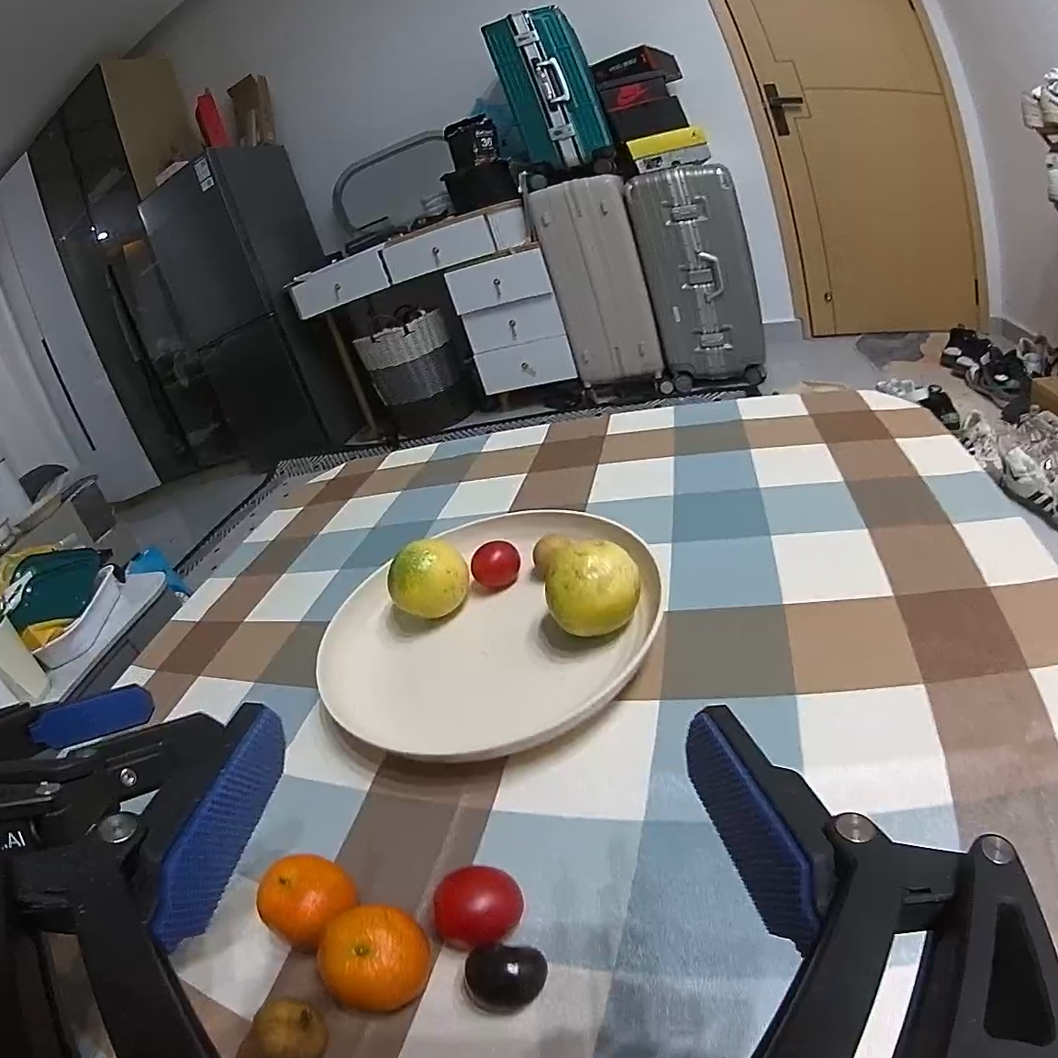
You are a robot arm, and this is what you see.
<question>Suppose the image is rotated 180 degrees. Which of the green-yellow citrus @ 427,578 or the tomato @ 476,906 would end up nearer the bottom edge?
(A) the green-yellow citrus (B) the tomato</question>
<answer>A</answer>
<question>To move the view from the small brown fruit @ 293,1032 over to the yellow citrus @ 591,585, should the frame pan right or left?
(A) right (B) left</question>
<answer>A</answer>
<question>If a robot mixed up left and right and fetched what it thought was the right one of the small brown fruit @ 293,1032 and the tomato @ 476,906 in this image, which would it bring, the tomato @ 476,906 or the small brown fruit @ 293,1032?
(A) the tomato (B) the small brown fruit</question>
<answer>B</answer>
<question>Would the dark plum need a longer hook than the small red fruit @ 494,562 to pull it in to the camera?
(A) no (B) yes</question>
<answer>A</answer>
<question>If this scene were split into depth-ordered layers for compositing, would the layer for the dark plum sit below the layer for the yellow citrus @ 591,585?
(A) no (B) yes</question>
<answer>A</answer>
